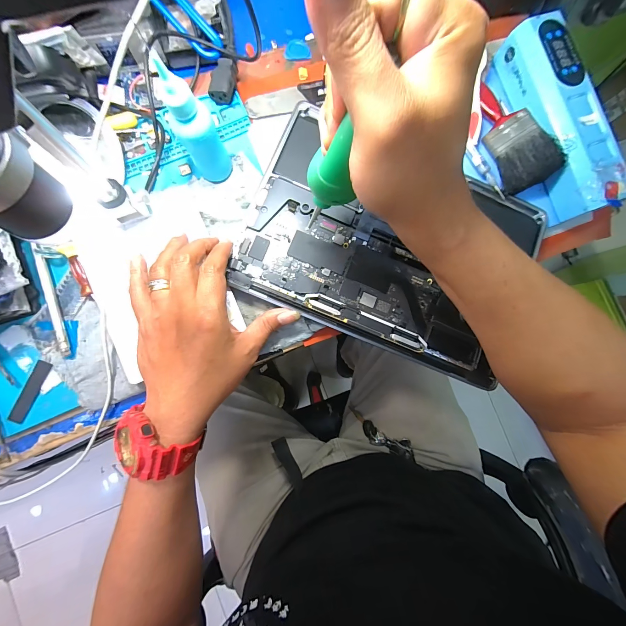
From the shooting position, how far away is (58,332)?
10.49 inches

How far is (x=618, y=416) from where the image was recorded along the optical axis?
210 millimetres

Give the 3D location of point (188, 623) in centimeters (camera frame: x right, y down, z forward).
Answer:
(-12.0, 29.9, 27.1)

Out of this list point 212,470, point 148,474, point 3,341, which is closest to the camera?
point 148,474

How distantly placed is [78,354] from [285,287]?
21.2 centimetres

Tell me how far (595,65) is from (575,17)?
3.014 feet

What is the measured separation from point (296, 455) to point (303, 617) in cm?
26.7

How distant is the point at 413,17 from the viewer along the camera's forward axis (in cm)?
11.1

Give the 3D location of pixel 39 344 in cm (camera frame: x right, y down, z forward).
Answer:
(-26.2, 3.0, 27.0)

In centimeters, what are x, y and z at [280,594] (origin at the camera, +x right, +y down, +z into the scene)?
(-2.9, 24.9, 25.0)

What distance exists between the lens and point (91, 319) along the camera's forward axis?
27.7cm

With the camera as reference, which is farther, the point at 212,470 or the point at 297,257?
the point at 212,470

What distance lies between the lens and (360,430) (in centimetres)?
52.4

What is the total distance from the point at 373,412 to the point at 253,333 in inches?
13.91

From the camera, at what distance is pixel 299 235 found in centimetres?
28.1

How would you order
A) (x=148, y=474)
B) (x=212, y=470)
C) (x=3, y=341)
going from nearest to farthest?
(x=148, y=474) < (x=3, y=341) < (x=212, y=470)

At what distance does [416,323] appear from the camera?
285 mm

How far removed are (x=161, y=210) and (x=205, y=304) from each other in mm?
130

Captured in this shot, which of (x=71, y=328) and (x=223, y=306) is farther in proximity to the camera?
(x=71, y=328)

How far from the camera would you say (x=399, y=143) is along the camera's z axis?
121mm

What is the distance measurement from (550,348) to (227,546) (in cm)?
51.7

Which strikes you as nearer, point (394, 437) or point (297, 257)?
point (297, 257)

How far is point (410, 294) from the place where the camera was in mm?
291
